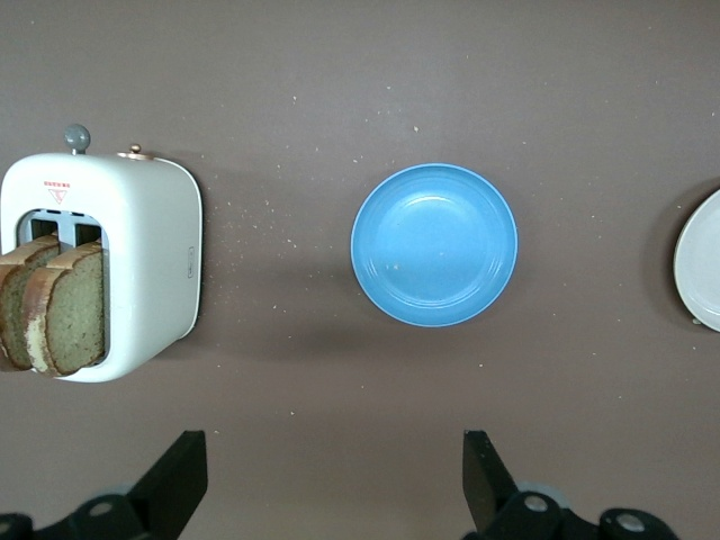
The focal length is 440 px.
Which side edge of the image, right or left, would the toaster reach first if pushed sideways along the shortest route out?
left
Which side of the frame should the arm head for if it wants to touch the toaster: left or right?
left
